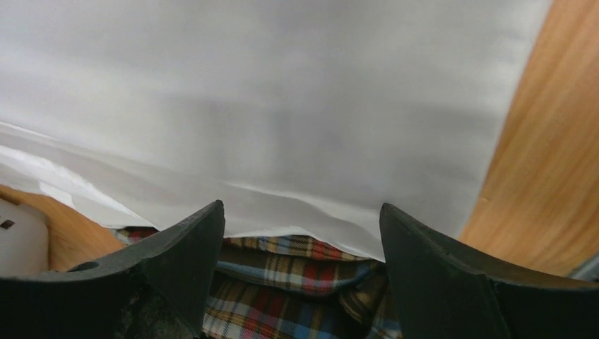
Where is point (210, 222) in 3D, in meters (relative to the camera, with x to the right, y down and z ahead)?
(-0.038, 0.020, 0.123)

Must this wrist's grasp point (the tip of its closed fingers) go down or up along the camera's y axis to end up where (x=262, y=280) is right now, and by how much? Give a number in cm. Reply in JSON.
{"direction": "down", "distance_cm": 4.7}

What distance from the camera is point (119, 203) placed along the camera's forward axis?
0.587 ft

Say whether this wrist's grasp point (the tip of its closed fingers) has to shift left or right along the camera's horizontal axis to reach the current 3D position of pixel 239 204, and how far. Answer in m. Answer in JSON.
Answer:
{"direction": "left", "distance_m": 0.035}

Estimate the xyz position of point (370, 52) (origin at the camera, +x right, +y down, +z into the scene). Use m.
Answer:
(0.022, -0.041, 0.103)

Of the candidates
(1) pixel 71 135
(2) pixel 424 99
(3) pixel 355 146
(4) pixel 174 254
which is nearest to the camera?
(4) pixel 174 254

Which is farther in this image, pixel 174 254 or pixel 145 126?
pixel 145 126

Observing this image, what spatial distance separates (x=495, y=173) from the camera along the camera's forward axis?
12.4cm

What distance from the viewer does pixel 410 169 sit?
133 millimetres

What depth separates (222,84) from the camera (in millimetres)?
122

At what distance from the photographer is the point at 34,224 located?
24.0cm

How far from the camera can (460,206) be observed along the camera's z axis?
0.463 feet

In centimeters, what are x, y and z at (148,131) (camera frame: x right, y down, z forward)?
(-7.7, -2.1, 15.0)

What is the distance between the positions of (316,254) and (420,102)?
105 millimetres

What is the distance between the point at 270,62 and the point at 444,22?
0.059m

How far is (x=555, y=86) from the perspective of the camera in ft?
0.317

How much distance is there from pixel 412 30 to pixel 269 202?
0.350 feet

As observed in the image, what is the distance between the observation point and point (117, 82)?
13.4 cm

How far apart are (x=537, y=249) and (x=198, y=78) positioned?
0.582ft

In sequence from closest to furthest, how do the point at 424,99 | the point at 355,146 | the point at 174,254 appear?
1. the point at 174,254
2. the point at 424,99
3. the point at 355,146

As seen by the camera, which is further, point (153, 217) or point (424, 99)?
point (153, 217)

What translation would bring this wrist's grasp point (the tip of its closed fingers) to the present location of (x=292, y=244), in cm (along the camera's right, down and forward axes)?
(-0.6, 2.4, 2.8)

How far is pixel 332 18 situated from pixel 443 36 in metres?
0.035

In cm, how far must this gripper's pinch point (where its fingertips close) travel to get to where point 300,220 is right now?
2.1

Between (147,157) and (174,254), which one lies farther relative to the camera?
(147,157)

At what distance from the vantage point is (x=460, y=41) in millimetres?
94

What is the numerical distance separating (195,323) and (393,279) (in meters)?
0.077
